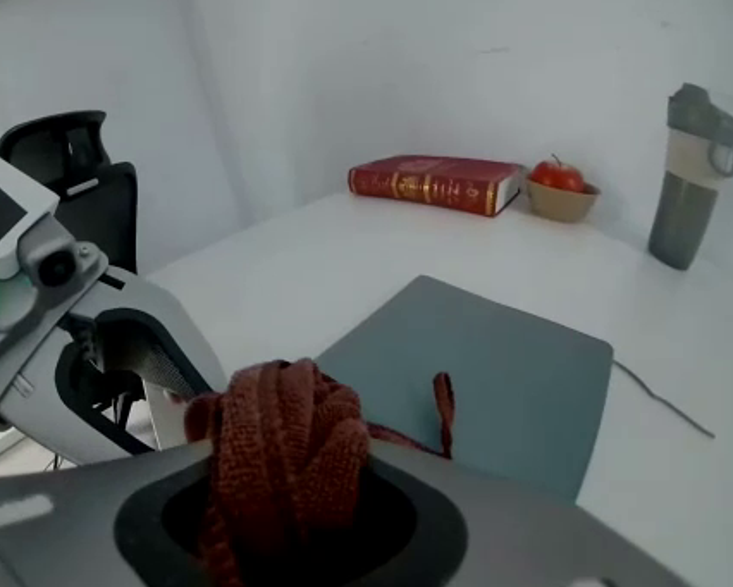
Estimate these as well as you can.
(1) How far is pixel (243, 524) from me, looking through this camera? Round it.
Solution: 5 cm
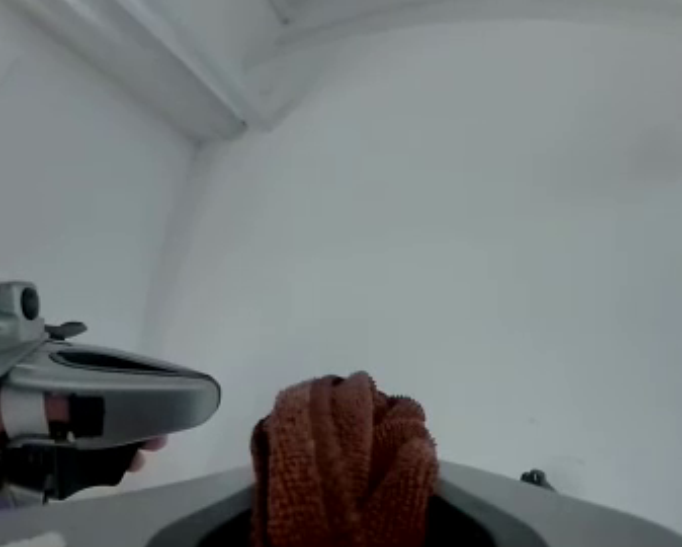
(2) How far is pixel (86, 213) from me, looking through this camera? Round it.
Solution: 106 cm
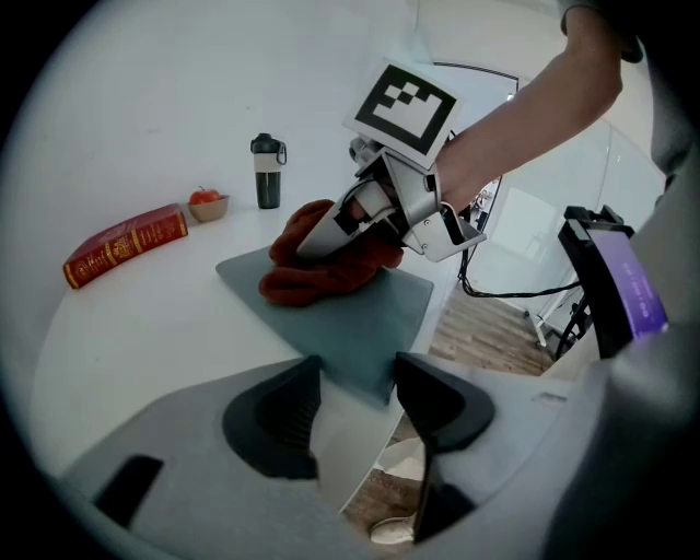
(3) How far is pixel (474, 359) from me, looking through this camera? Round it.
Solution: 110 cm
